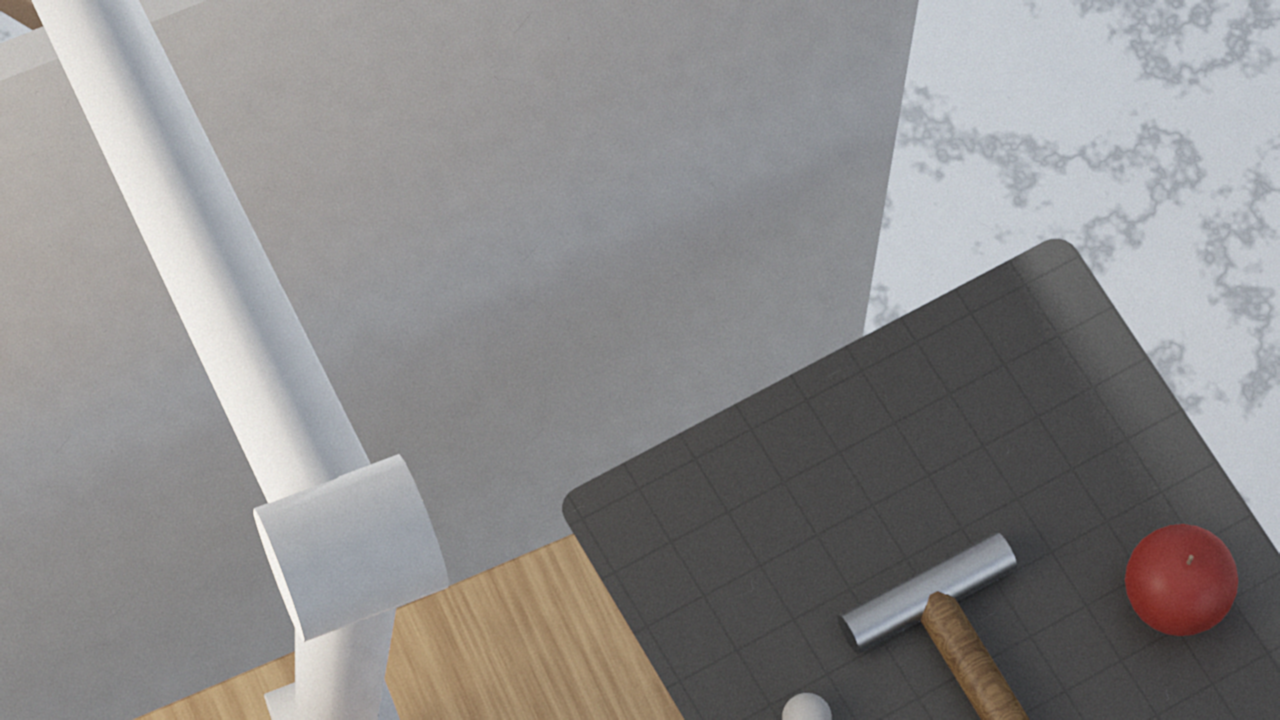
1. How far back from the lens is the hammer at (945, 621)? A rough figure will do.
approx. 2.4 metres
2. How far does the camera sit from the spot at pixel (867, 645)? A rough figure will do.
approx. 2.4 metres
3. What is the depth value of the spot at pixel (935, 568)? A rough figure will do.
approx. 2.4 metres
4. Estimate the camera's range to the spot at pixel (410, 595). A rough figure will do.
approx. 1.6 metres
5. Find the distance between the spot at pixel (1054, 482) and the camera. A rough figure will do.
approx. 2.4 metres
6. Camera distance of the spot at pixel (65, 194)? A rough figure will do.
approx. 2.1 metres
